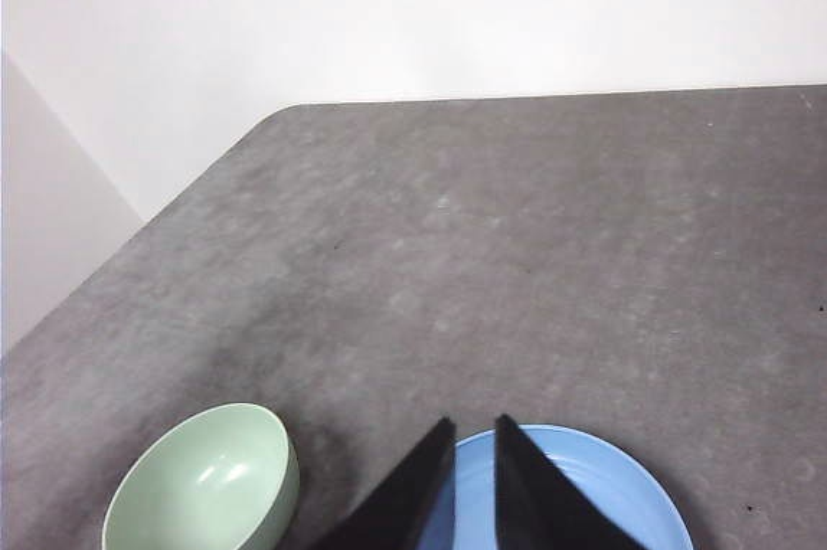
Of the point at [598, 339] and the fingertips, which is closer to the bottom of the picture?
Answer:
The fingertips
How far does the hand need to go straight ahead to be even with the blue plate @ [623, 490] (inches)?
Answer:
Approx. 8.3 in
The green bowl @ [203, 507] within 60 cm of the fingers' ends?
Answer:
Yes
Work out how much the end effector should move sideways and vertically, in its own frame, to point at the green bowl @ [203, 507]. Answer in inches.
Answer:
7.9 in left and 10.3 in down
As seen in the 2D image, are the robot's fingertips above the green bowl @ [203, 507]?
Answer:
Yes
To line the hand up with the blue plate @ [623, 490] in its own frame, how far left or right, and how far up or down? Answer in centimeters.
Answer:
8.9 cm right and 18.3 cm down
